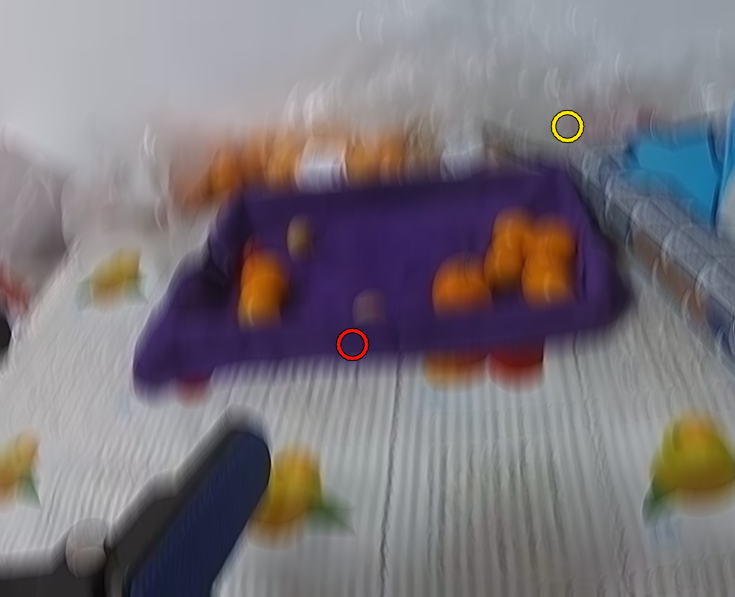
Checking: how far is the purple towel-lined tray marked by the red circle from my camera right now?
around 0.409 m

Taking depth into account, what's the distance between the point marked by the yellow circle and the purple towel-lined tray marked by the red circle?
around 0.342 m

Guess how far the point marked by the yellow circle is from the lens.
around 0.568 m

